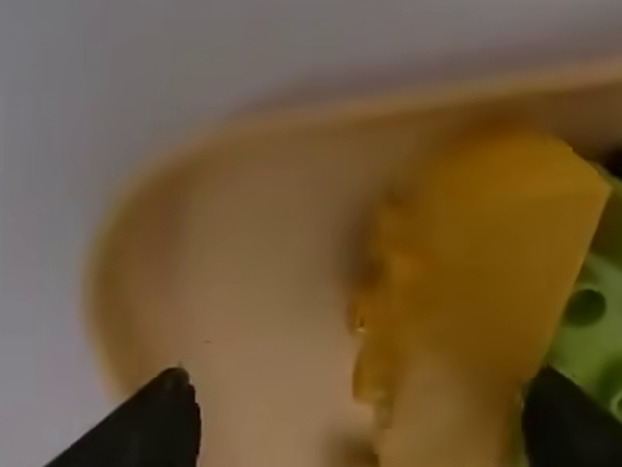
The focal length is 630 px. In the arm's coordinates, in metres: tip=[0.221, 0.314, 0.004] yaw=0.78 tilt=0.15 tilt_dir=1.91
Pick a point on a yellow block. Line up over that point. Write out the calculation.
Yellow block: pixel (478, 299)
Going straight down, the gripper lands at: (353, 348)
Gap right in the image ≈ 0.018 m
Gap up in the image ≈ 0.016 m
Image right, in the arm's axes = (cos(yaw), sin(yaw)) = (cos(0.78), sin(0.78)) = (0.711, 0.703)
Image up, in the arm's axes = (-sin(yaw), cos(yaw)) = (-0.703, 0.711)
Move = gap right × image right + gap up × image up = 0.018 × (0.711, 0.703) + 0.016 × (-0.703, 0.711) = (0.002, 0.024) m
New position = tip + move = (0.221, 0.314) + (0.002, 0.024) = (0.223, 0.338) m
Length of the move = √(0.002² + 0.024²) = 0.024 m
Lined up before the move (within 0.02 m)? 0.024 ≥ 0.02, so no
